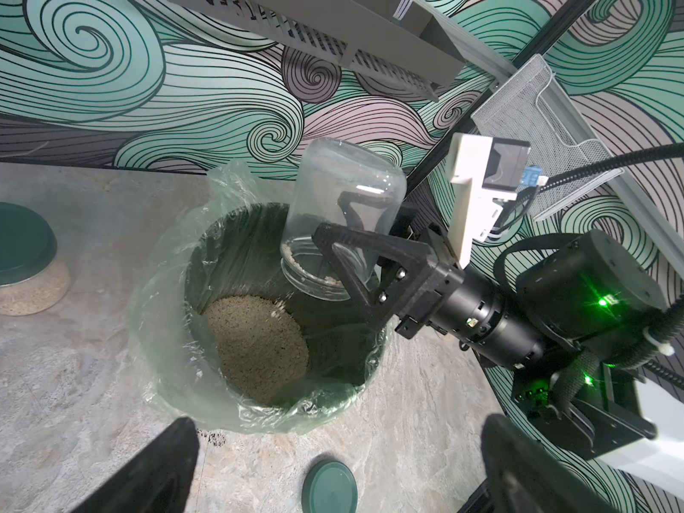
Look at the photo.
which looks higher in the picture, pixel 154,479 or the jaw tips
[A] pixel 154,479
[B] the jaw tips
[B]
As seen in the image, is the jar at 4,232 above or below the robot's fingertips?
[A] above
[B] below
[A]
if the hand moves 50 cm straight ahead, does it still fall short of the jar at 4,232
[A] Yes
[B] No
[B]
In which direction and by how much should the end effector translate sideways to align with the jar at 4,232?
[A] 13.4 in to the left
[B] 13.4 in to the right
[A]
